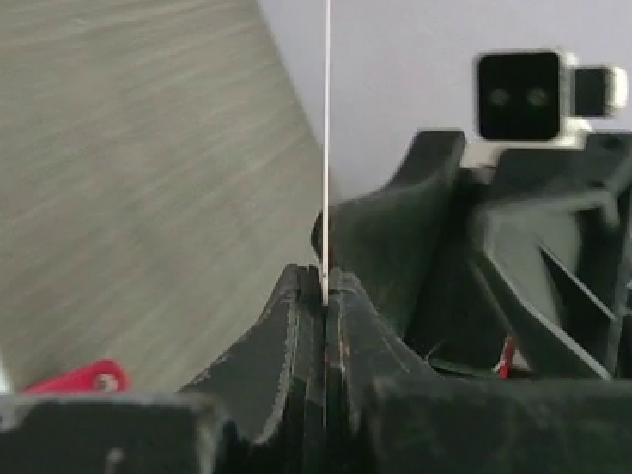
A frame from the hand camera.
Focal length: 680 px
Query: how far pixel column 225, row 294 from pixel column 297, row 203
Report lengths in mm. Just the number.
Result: 144
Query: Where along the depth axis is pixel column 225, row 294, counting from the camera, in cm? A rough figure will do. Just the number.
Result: 47
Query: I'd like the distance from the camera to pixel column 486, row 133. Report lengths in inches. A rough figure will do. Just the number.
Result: 12
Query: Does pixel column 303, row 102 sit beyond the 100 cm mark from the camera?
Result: No.
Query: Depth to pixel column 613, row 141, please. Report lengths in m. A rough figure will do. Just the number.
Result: 0.25
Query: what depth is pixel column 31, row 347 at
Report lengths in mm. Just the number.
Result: 327
